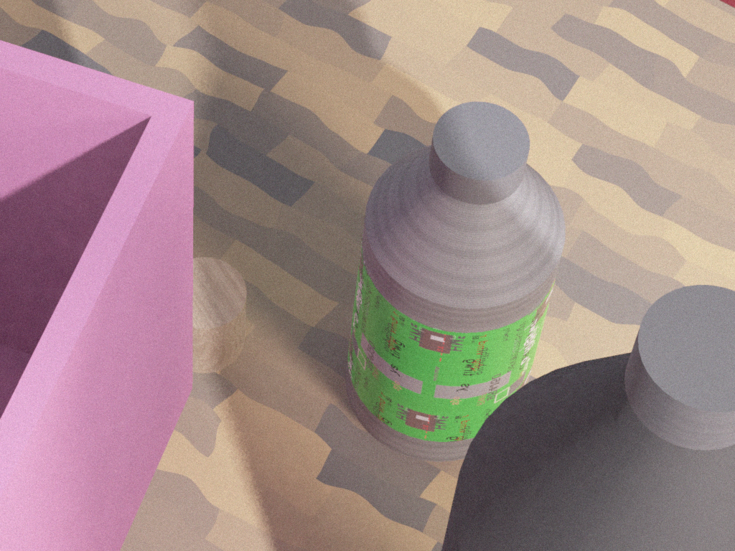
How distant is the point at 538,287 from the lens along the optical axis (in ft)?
2.27

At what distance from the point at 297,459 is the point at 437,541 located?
5.8cm

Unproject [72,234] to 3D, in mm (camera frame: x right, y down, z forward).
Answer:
(-96, -13, 701)

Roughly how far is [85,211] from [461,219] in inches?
4.71

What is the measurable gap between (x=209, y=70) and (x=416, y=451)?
0.619 ft

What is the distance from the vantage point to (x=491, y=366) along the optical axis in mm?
718

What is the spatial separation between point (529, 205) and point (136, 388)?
5.39 inches

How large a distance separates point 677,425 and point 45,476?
228 millimetres

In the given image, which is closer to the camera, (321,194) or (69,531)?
(69,531)

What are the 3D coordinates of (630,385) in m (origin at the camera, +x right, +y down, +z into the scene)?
(0.054, 0.023, 0.443)

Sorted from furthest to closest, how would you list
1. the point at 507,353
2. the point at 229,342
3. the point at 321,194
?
the point at 321,194 → the point at 229,342 → the point at 507,353

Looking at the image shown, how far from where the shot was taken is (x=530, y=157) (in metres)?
0.84

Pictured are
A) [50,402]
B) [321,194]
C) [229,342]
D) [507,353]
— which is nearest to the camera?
[50,402]

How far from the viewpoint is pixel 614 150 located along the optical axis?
0.85 meters

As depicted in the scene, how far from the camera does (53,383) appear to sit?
582 mm

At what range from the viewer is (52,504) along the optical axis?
622 millimetres

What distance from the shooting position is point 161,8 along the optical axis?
873mm

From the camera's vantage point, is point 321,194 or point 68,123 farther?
point 321,194

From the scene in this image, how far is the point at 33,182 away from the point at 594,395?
0.27 meters

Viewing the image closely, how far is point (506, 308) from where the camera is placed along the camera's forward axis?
68.8cm

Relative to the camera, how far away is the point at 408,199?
2.237 feet

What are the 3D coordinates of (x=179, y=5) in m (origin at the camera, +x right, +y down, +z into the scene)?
(-0.076, -0.109, 0.874)
